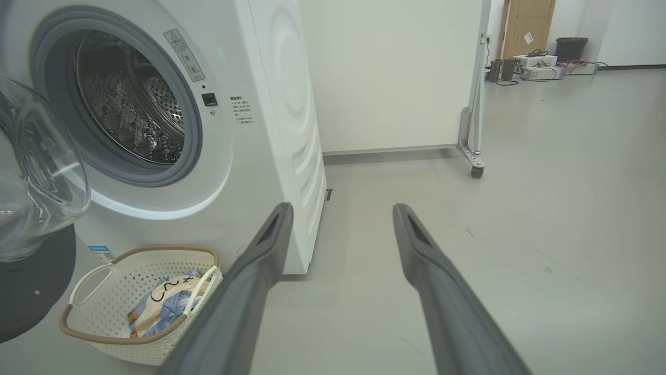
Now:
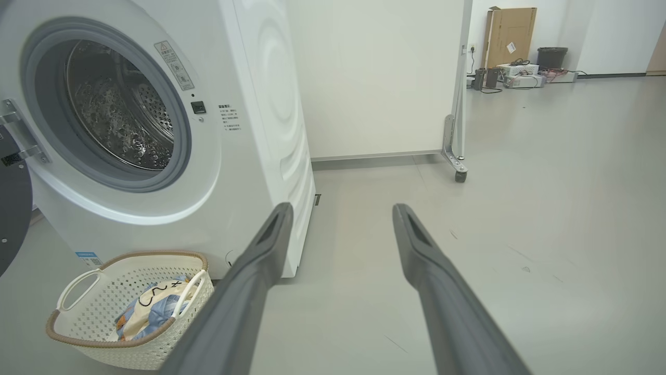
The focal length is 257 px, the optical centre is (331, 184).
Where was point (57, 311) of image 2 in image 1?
[70, 305]
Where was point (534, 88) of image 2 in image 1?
[552, 80]
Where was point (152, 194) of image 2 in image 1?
[163, 188]
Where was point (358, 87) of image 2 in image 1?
[371, 79]
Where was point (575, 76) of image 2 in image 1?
[596, 67]
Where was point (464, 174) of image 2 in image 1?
[481, 169]
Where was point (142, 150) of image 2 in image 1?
[154, 143]
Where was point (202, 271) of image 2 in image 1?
[213, 266]
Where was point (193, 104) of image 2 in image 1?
[204, 96]
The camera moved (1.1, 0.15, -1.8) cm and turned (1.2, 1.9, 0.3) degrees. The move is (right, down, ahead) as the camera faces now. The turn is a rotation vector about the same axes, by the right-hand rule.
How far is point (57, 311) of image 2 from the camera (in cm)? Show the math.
Match in image 1: (70, 305)
Lens distortion: too large to triangulate
Depth ~ 46.4 cm
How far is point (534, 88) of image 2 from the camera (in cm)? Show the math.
Match in image 1: (552, 80)
Lens distortion: too large to triangulate
Depth ~ 216.4 cm
